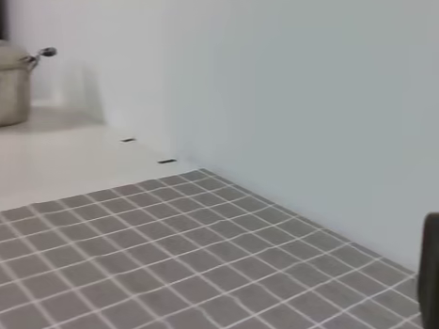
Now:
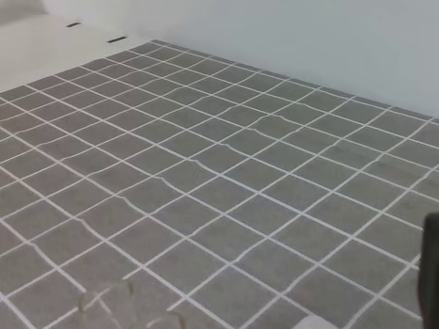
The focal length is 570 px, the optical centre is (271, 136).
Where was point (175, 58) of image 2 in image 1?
[219, 190]
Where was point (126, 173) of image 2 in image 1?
[170, 298]
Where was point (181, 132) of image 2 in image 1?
[221, 265]
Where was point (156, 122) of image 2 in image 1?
[199, 251]
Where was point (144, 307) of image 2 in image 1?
out of view
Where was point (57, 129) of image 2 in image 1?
[111, 243]
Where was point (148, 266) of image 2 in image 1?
out of view
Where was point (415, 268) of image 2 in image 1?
out of view
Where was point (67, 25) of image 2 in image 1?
[122, 140]
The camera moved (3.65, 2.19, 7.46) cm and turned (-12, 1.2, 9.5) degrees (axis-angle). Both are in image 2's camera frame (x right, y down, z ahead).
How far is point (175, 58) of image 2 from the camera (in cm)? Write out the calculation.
Match in image 1: (219, 190)
Lens distortion: small
Corrected for the turn = (219, 190) rotated by (12, -1.2, -9.5) degrees = (207, 80)
Shift in x = 207 - 175 = 32 px
Pixels from centre = 207 - 271 = -64 px
Depth = (focal length · move right - pixels from centre · move ahead) / shift = (570 · 3.65 - (-64) · 7.46) / 32 = (2080.5 - (-477.44)) / 32 = 2557.94 / 32 = 79.9 cm
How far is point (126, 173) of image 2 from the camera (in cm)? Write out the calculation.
Match in image 1: (170, 298)
Lens distortion: small
Corrected for the turn = (170, 298) rotated by (12, -1.2, -9.5) degrees = (179, 190)
Shift in x = 179 - 126 = 53 px
Pixels from centre = 179 - 271 = -92 px
Depth = (focal length · move right - pixels from centre · move ahead) / shift = (570 · 3.65 - (-92) · 7.46) / 53 = (2080.5 - (-686.32)) / 53 = 2766.82 / 53 = 52.2 cm
